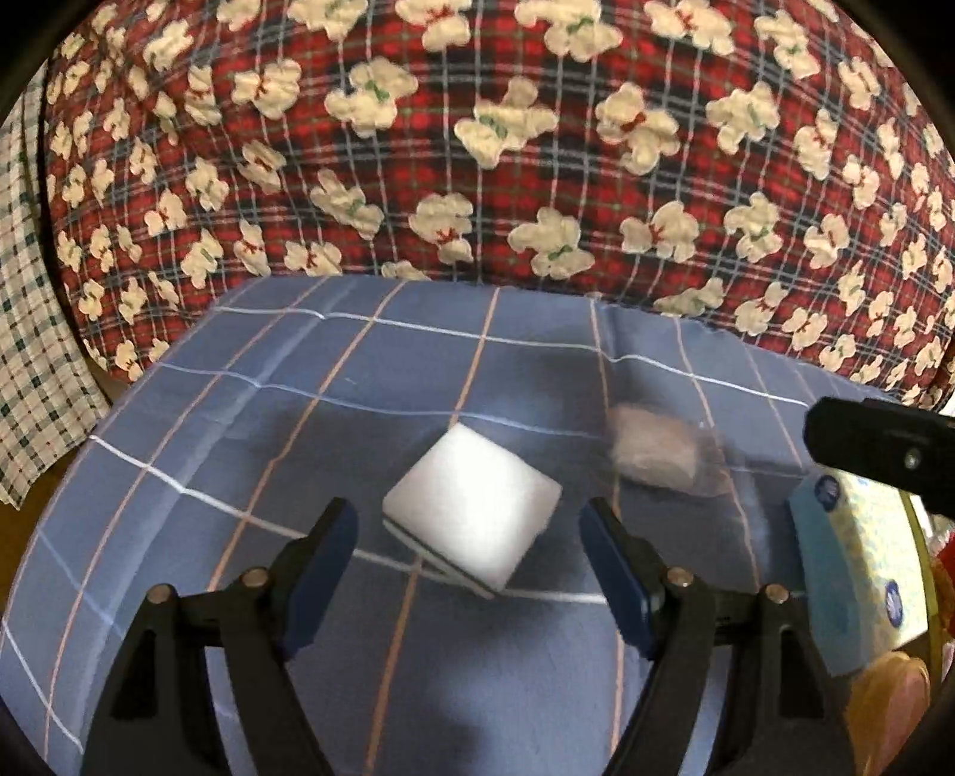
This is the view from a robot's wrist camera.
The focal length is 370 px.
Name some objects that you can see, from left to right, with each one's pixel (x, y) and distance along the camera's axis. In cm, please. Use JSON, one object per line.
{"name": "checkered cloth", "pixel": [292, 396], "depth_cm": 21.5}
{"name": "white square box", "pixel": [471, 507], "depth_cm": 13.7}
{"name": "clear plastic packet", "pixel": [650, 447], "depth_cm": 17.4}

